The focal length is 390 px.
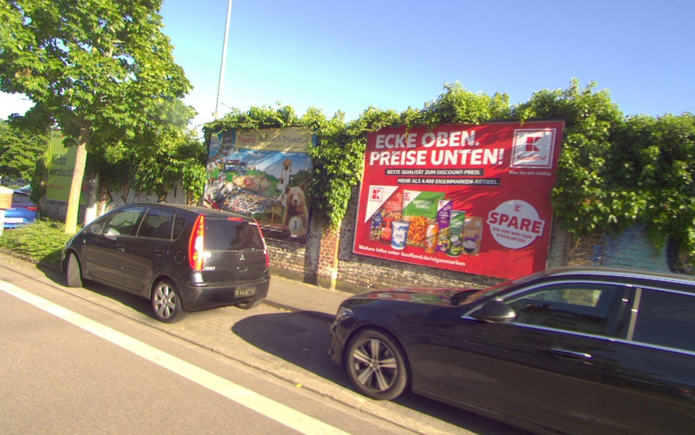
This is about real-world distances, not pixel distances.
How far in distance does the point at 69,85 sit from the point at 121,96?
1.28m

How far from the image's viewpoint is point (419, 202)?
7.45 m

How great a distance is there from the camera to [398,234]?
7624 millimetres

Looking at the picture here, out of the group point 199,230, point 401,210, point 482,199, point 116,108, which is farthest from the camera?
point 116,108

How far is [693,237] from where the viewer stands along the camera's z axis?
5.27 m

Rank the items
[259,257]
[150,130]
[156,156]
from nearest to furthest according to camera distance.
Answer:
[259,257] → [150,130] → [156,156]

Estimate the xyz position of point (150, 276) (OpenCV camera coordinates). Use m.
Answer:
(-2.67, 0.77, 5.25)

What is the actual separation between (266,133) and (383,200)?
11.6ft

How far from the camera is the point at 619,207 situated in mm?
5645

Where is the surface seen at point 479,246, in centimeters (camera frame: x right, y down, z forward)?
(231, 48, 685)

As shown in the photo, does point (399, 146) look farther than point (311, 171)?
No

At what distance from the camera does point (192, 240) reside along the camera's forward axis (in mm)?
5149

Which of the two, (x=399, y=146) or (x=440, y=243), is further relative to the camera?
(x=399, y=146)

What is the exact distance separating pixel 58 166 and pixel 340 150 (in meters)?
12.9

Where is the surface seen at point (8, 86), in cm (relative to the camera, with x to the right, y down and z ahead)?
(-697, -259, 806)

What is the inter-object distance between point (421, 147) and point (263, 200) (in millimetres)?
4066

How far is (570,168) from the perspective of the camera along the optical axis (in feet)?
19.9

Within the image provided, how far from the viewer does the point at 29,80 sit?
7.73m

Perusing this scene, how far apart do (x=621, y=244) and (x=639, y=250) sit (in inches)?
9.1

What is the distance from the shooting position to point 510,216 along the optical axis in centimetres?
663

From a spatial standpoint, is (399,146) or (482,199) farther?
(399,146)

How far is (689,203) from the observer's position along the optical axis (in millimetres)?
5346

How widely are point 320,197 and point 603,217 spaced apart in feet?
16.7
